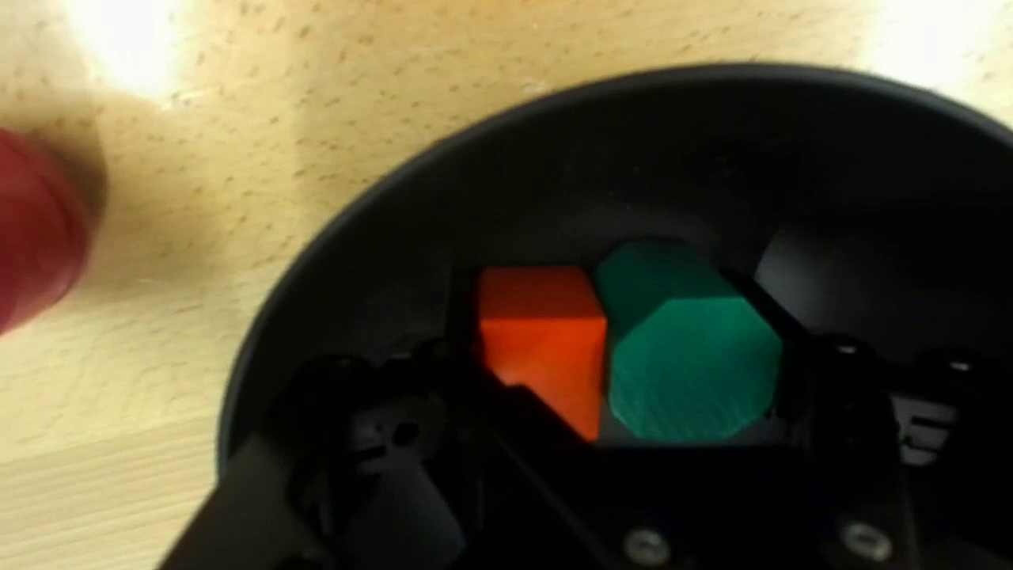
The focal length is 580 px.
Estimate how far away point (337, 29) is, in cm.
13.3
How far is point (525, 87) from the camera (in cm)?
13.9
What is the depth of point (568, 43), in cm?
13.5
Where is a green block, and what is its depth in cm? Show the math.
Pixel: (694, 345)
Edges: (610, 348), (773, 330)
Size in the image = √((773 - 610)² + (348 - 330)²) = 164 px
True size ≈ 3.6 cm
Distance = focal length · true size / size in the image = 580 · 3.6 / 164 = 12.7 cm
